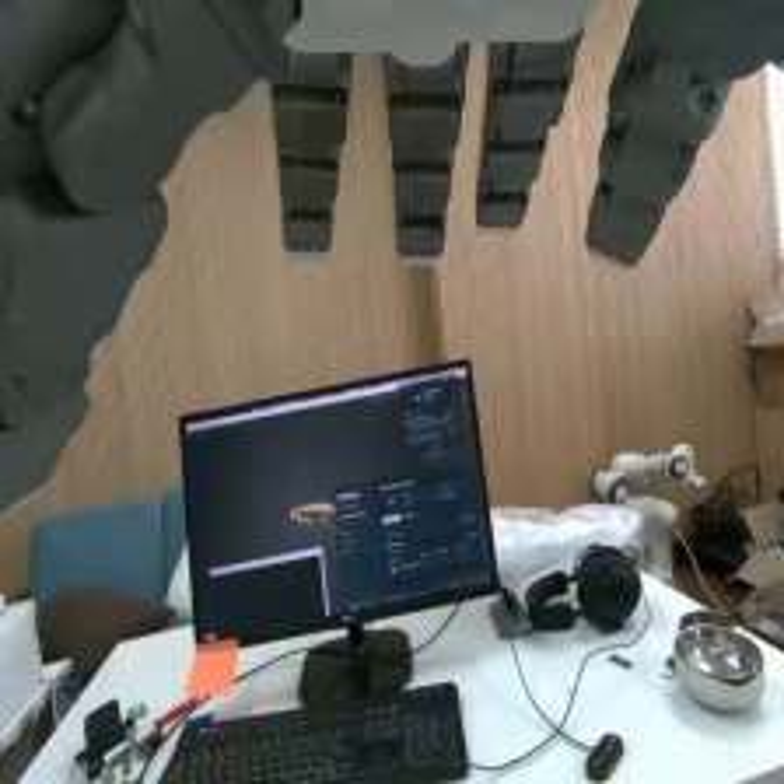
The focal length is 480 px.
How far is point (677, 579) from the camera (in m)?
2.730
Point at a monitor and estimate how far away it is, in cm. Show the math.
Location: (351, 505)
Edges: (191, 533), (483, 497)
Apparent size = sqrt((483 - 191)^2 + (533 - 497)^2) = 294 px
Actual size ≈ 53.4 cm
Depth = focal length * actual size / apparent size = 480 * 53.4 / 294 = 87.2 cm
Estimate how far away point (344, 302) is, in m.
2.607
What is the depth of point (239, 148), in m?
2.512
